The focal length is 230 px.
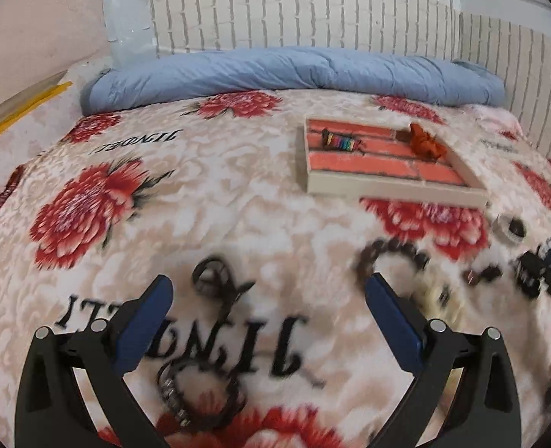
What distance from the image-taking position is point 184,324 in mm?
189

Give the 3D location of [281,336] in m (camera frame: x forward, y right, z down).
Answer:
(0.184, 0.006, 0.096)

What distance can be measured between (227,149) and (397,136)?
14.80 inches

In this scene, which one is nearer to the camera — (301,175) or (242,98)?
(301,175)

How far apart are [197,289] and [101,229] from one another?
0.180 m

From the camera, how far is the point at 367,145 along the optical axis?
0.423 metres

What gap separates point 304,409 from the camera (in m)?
0.136

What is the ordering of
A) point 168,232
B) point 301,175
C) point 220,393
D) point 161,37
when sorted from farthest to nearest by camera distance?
point 161,37, point 301,175, point 168,232, point 220,393

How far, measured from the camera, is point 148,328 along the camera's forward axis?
0.261 ft

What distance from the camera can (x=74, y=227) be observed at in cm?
26.4

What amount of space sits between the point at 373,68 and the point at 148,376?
3.361 feet

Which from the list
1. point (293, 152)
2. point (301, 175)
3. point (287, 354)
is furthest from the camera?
point (293, 152)

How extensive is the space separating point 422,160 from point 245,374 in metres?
0.467

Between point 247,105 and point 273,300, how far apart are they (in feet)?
1.825

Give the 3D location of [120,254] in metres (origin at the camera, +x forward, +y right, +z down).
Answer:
(0.236, -0.185, 0.040)

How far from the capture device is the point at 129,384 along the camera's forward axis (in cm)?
13.3

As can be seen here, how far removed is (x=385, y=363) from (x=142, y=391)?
0.203 meters

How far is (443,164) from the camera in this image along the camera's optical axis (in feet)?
1.272

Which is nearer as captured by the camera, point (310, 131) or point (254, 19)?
point (310, 131)

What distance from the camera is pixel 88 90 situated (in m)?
0.606

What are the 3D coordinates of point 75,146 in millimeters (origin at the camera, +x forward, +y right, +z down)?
(498, -617, -230)

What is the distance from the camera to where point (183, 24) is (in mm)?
779

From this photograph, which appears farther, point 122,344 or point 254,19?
point 254,19
